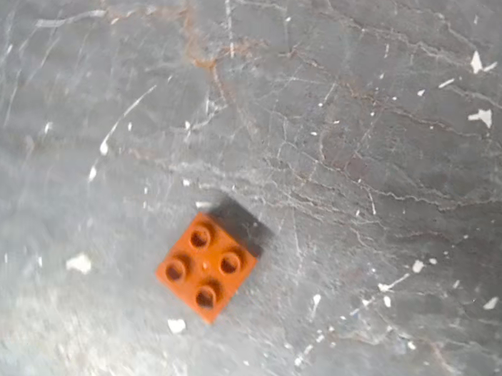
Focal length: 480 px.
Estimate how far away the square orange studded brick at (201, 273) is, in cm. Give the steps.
True size ≈ 3.2 cm
Edges: (182, 299), (230, 235)
Size in pixels = √((230 - 182)² + (299 - 235)²) = 80 px
Distance from the camera = focal length · true size / size in pixels = 480 · 3.2 / 80 = 19.2 cm
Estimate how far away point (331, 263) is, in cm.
22.1
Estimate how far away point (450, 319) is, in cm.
21.9
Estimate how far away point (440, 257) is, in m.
0.221
